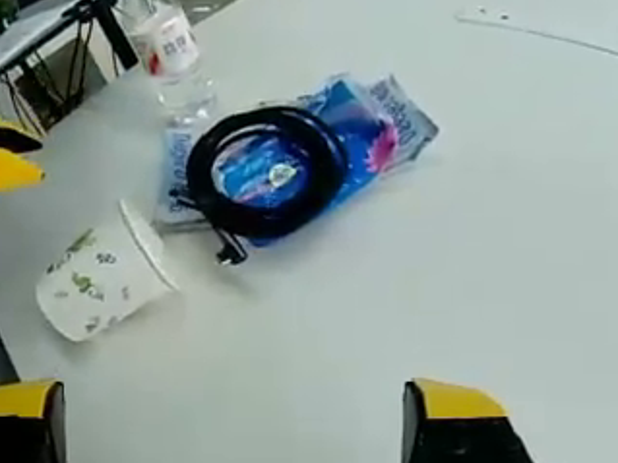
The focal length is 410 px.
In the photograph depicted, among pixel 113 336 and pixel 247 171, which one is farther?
pixel 247 171

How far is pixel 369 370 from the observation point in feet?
0.646

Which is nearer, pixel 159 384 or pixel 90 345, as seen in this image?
pixel 159 384

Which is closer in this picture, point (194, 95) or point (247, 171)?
point (247, 171)

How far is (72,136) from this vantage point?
18.18 inches

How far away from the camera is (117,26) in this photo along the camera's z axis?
0.649 m

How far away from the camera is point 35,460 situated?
0.195 feet

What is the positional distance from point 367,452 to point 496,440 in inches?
4.51

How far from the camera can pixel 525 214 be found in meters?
0.236

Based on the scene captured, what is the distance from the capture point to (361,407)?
0.607 feet

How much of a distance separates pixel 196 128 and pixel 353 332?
271 mm

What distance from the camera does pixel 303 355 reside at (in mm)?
210

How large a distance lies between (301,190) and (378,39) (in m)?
0.273

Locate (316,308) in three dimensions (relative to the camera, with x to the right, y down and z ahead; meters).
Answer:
(0.005, 0.043, 0.228)

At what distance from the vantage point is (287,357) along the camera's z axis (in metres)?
0.211

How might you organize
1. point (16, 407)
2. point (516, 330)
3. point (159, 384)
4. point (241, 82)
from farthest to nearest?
1. point (241, 82)
2. point (159, 384)
3. point (516, 330)
4. point (16, 407)

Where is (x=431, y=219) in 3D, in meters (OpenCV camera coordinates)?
(0.078, -0.006, 0.251)

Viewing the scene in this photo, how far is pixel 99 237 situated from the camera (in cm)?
21.6

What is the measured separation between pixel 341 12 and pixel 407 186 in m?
0.364

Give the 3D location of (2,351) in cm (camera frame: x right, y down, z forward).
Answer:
(-25.6, 11.2, 26.9)

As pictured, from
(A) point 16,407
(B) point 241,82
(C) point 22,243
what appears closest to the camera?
(A) point 16,407

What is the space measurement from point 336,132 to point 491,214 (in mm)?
122

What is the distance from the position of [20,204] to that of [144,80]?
25.5 cm
